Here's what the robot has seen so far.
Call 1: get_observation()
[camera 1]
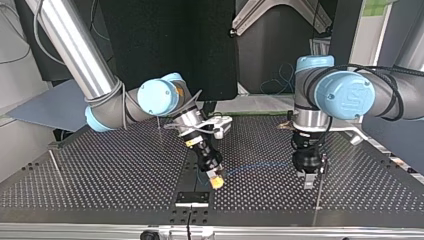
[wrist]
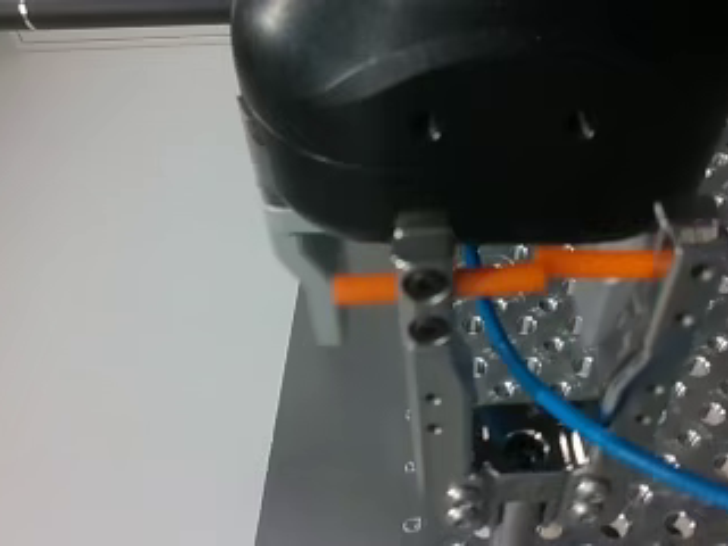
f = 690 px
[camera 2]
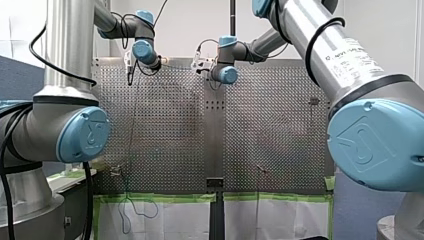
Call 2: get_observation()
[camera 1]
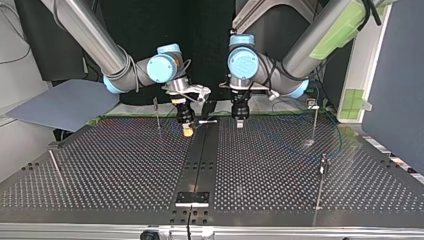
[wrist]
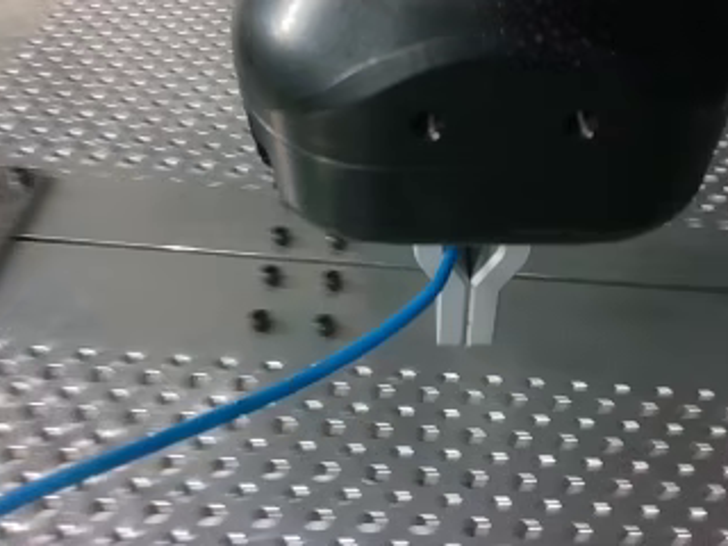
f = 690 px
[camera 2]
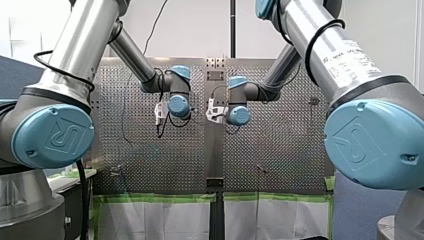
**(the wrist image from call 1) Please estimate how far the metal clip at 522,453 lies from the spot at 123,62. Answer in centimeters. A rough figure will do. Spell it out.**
Forty-four centimetres.

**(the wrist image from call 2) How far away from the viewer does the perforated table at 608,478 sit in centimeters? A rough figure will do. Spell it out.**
Twenty-eight centimetres.

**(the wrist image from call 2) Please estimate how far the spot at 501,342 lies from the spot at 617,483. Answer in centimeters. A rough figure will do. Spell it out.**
Eight centimetres.

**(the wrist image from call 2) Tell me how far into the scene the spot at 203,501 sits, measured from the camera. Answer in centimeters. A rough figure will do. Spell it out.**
Twenty-six centimetres.

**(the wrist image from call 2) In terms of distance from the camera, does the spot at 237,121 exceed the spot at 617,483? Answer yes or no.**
Yes.

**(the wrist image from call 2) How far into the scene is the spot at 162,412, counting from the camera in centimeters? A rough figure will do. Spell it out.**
Twenty-nine centimetres.

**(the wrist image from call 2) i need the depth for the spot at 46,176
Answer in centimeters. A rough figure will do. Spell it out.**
Thirty-nine centimetres.

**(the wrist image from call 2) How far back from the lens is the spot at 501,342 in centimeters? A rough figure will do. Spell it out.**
Thirty-three centimetres.

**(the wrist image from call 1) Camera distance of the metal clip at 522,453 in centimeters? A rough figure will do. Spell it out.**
Ten centimetres.

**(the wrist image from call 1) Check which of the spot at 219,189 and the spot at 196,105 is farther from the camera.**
The spot at 196,105.

